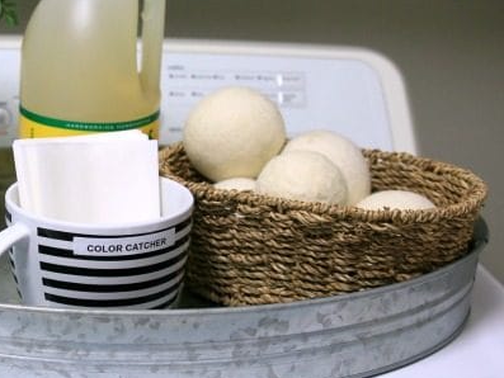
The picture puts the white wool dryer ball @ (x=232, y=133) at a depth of 1.24 meters.
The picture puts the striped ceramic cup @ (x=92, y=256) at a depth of 1.10 meters.
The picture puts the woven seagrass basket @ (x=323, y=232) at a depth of 1.13 meters.
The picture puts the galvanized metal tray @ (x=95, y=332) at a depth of 1.08 meters.
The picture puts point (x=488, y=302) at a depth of 1.27 meters.
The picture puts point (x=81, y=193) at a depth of 1.20 meters.
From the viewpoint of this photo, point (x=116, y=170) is 1.20 meters away.
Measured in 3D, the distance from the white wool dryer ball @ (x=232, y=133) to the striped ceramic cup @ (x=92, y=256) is 0.19 meters.
